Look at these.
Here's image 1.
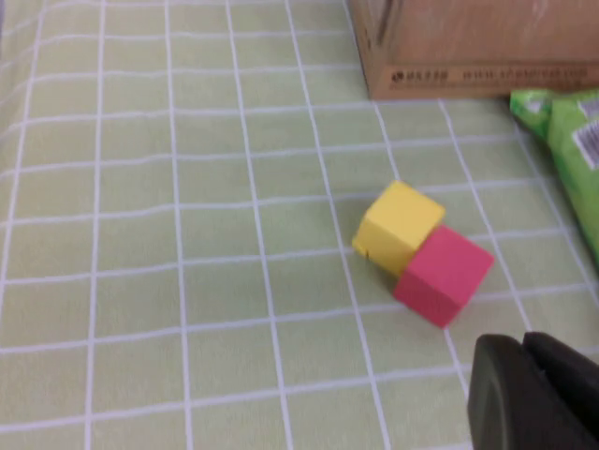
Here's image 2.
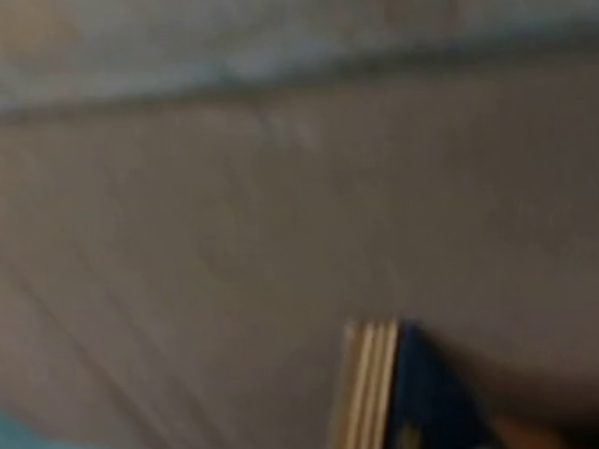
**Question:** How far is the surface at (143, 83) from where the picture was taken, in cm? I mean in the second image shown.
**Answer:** 10.6cm

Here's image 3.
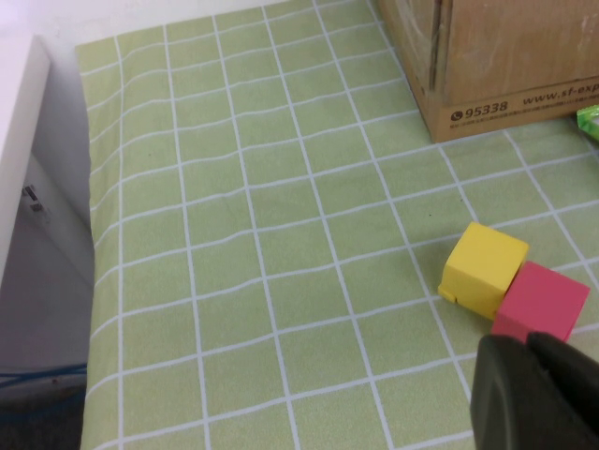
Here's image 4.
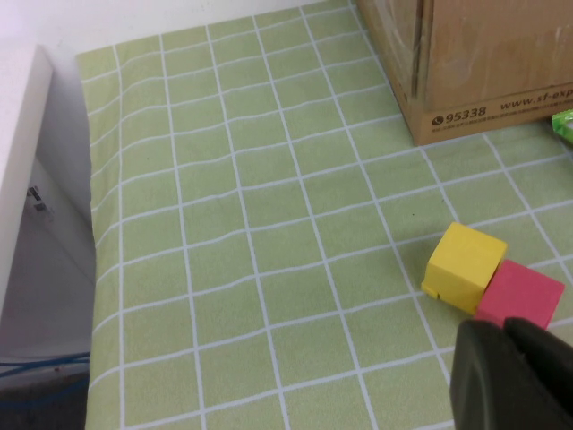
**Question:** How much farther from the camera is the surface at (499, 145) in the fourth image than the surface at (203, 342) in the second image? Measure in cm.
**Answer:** 26.4cm

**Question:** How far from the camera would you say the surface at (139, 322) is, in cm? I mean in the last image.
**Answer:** 36.8cm

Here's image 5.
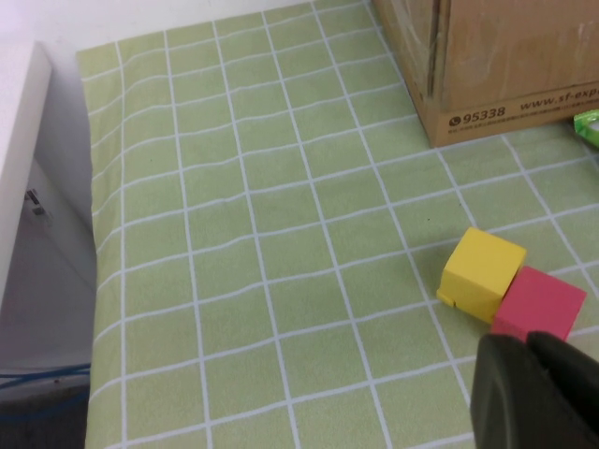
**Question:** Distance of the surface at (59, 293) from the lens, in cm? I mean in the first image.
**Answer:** 31.6cm

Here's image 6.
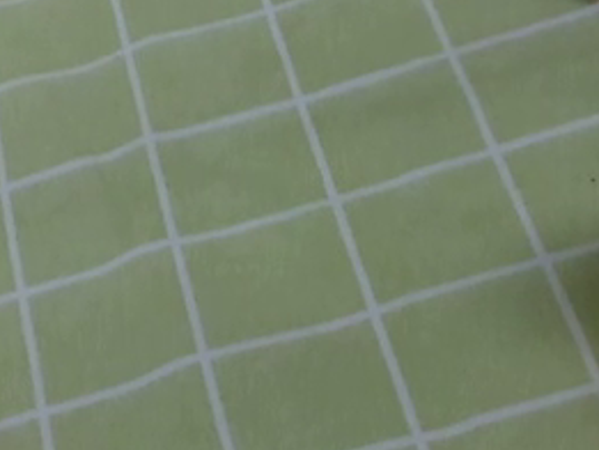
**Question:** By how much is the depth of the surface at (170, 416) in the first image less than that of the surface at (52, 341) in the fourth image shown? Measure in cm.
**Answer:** 75.3cm

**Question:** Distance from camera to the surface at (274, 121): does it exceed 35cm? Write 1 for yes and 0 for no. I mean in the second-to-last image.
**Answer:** 1

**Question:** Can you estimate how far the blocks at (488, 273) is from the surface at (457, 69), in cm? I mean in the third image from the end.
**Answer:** 14.1cm

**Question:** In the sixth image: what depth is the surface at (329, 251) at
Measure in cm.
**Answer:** 40.1cm

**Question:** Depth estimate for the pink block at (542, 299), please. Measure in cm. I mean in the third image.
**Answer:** 30.1cm

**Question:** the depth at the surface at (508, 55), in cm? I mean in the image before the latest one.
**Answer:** 36.0cm

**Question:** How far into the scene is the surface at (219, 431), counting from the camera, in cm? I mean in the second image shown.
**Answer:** 18.4cm

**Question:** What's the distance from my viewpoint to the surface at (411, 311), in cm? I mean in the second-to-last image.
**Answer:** 35.2cm

